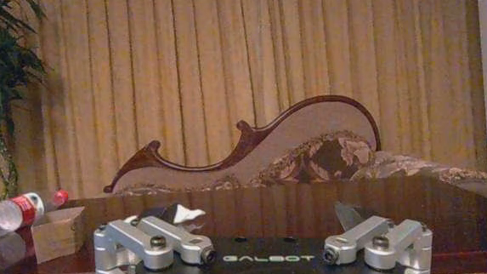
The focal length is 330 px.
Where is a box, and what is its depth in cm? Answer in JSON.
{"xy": [59, 236], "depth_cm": 48.8}
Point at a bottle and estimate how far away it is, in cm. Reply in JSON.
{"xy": [19, 212], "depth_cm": 64.1}
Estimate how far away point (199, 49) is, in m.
2.554
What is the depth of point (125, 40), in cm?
258.0
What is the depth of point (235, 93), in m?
2.533
